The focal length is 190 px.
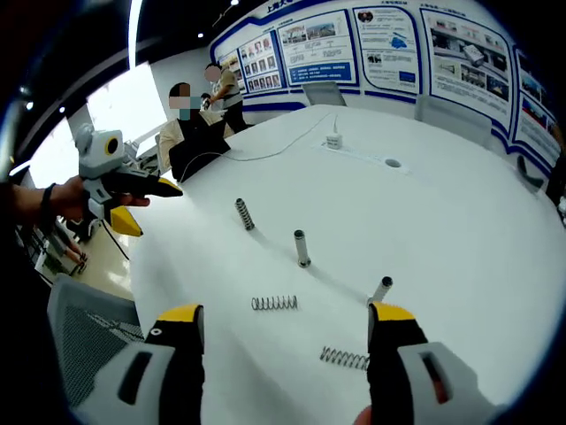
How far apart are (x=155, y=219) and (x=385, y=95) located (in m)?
2.258

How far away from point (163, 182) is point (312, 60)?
261.6 centimetres

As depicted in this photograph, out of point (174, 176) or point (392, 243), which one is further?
point (174, 176)

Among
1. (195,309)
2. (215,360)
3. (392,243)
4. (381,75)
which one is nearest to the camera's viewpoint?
(195,309)

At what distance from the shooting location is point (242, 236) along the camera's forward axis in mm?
294

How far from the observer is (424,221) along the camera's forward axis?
0.800ft

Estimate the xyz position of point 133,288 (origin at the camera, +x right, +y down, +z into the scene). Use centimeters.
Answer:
(-28.8, 12.9, 24.3)

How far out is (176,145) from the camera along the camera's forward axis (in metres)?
0.437

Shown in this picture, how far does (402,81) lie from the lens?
122.5 centimetres

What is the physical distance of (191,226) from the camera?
1.116 feet

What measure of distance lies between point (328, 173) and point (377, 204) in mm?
135

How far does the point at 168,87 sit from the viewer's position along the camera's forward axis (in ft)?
9.138

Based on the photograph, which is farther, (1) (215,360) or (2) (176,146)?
(2) (176,146)

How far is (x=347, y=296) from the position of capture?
0.638ft

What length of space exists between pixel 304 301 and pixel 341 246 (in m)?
0.092

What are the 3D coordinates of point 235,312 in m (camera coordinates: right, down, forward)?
(-0.062, 0.113, 0.202)

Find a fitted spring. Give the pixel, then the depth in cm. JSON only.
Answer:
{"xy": [244, 213], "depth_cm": 27.9}

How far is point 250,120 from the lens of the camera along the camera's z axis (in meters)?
3.607
